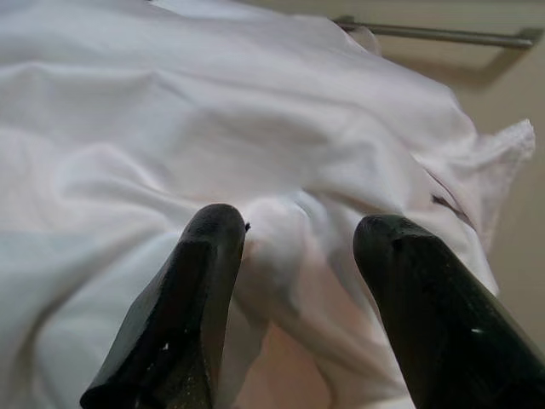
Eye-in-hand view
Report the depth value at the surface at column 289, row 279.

Approx. 0.128 m.

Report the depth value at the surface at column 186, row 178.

Approx. 0.132 m.

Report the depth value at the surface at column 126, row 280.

Approx. 0.123 m.

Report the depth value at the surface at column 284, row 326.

Approx. 0.129 m.

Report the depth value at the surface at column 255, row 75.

Approx. 0.125 m.

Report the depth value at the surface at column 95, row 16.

Approx. 0.130 m.

